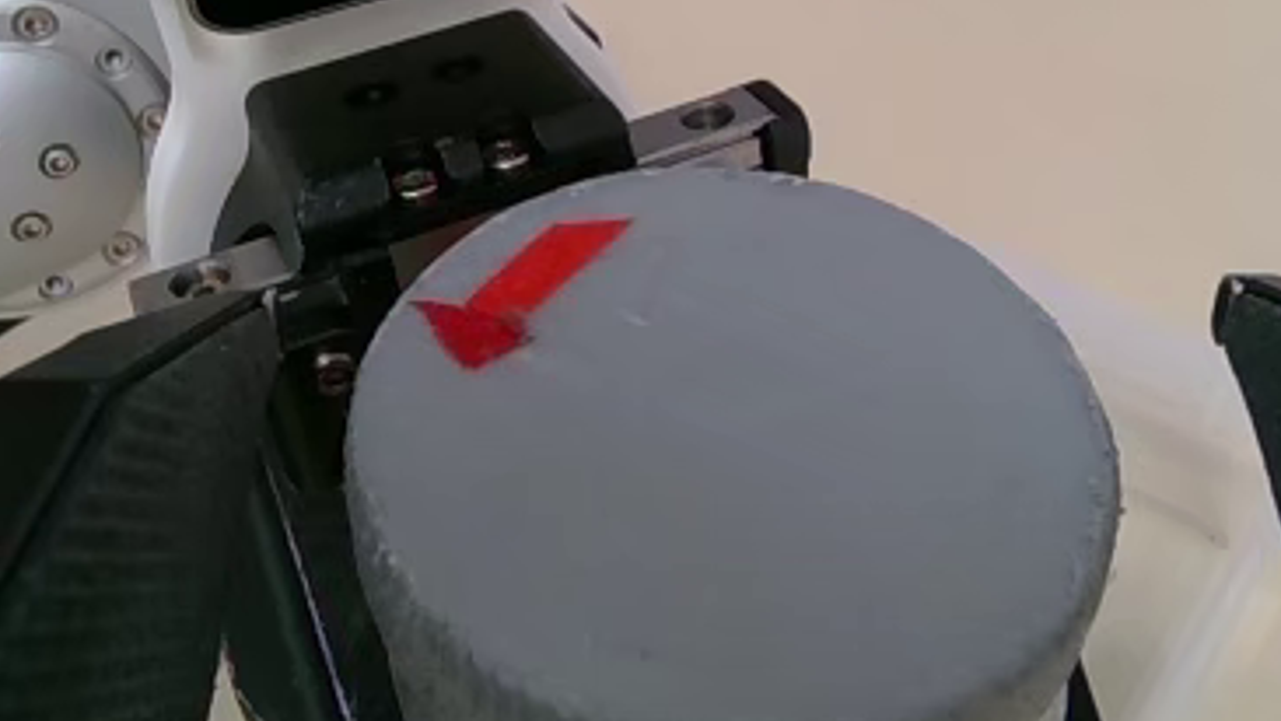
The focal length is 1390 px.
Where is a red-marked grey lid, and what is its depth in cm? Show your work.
Position in the image: (722, 509)
Edge pixels: (351, 500), (1118, 500)
Size in pixels = 1118 − 351 = 767 px
Actual size ≈ 4.7 cm
Depth = focal length × actual size ÷ size in pixels = 1390 × 4.7 ÷ 767 = 8.5 cm
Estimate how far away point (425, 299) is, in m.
0.095
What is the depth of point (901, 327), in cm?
9.2
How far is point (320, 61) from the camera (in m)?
0.157
